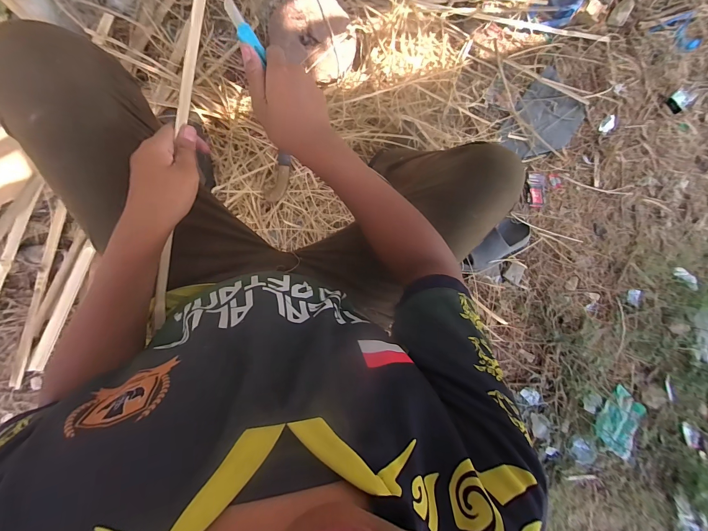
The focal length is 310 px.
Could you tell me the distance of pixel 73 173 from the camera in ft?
1.191

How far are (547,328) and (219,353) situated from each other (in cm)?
89.4

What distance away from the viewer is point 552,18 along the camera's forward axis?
951mm

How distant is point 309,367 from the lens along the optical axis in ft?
0.775

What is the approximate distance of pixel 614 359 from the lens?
0.902 metres

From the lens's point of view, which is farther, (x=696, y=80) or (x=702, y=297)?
(x=696, y=80)

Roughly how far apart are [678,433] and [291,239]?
1208mm

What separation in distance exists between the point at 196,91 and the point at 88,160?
0.512 metres

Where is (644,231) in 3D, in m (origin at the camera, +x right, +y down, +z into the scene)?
(0.905, -0.106, 0.973)

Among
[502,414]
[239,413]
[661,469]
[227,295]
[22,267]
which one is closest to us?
[239,413]

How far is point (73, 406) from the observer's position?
0.730 ft

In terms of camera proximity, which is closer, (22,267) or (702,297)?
(22,267)

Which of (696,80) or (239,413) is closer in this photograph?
(239,413)

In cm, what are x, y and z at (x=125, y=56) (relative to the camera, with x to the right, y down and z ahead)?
(-54.4, -49.8, 74.7)

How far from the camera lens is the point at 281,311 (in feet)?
1.048

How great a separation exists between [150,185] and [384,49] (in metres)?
0.779

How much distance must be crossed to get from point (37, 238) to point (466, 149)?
955mm

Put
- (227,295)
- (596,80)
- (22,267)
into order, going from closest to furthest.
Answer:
1. (227,295)
2. (22,267)
3. (596,80)

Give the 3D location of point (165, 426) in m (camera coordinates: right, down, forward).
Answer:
(-0.119, 0.101, 0.196)

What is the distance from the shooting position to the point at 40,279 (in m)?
0.718

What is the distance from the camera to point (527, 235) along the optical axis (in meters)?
0.901

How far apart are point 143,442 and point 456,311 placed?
0.283 metres

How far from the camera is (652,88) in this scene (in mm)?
995
